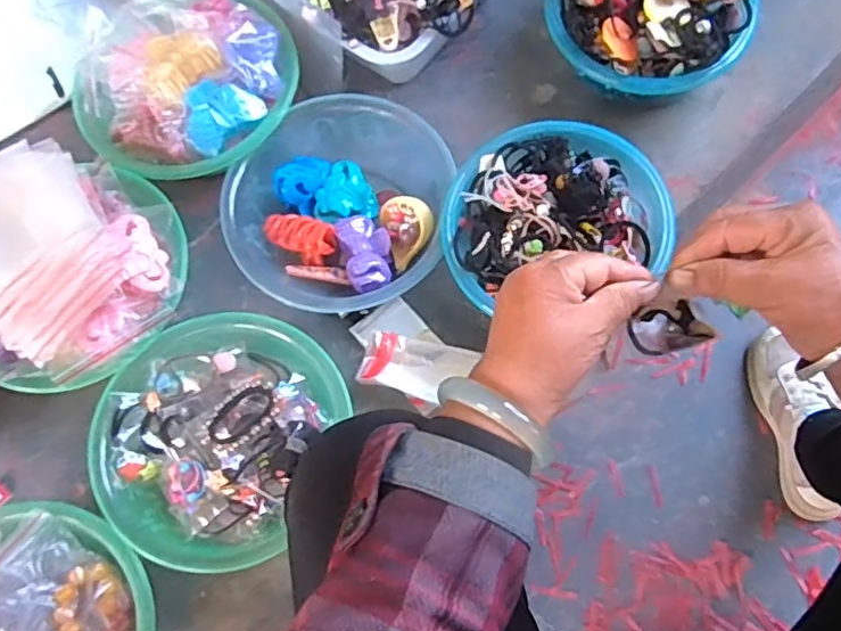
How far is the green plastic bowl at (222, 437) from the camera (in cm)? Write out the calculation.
Edges: (93, 413), (353, 413)
Physical span ≈ 25.3 cm
Span in the image = 353 - 93 = 260 px
Focal length ≈ 650 px
Distance = focal length * physical span / span in the image = 650 * 25.3 / 260 = 63.2 cm
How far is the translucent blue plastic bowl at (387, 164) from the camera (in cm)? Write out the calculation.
Edges: (219, 203), (444, 203)
Physical span ≈ 24.1 cm
Span in the image = 444 - 219 = 225 px
Distance = focal length * physical span / span in the image = 650 * 24.1 / 225 = 69.6 cm
